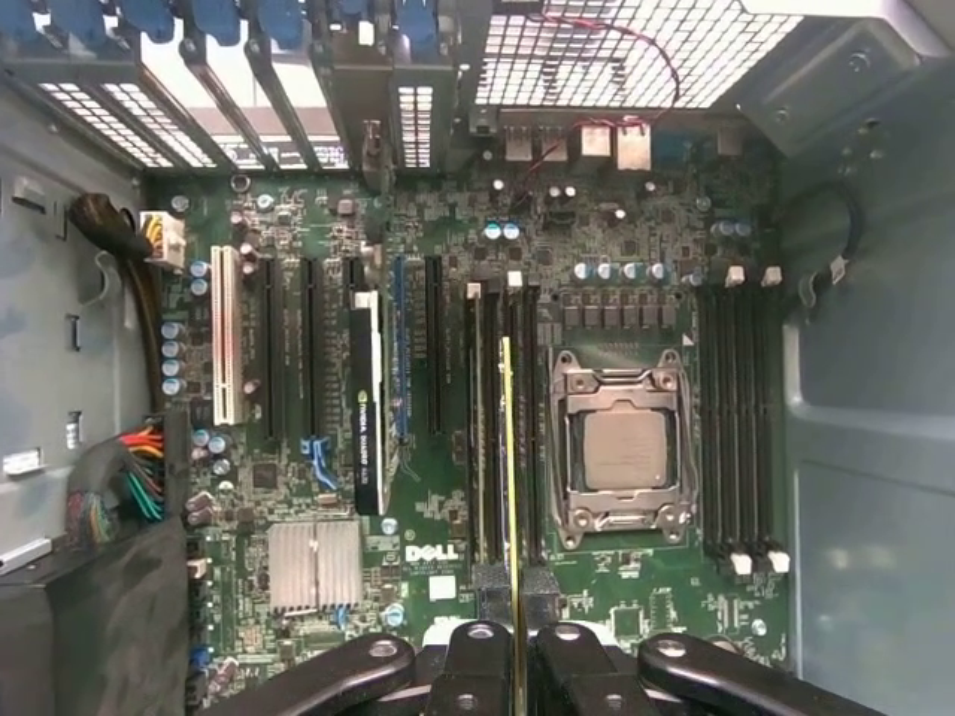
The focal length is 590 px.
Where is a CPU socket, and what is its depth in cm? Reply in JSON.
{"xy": [621, 469], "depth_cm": 30.3}
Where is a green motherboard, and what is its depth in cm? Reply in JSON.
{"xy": [618, 246], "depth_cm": 31.1}
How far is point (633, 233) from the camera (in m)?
0.31
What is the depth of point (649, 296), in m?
0.31
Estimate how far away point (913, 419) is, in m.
0.24
